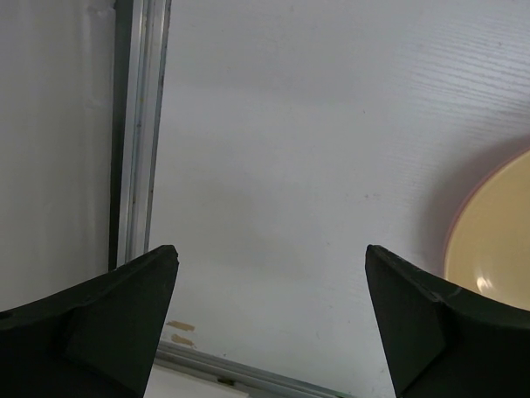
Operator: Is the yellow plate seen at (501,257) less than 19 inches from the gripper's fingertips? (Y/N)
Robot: Y
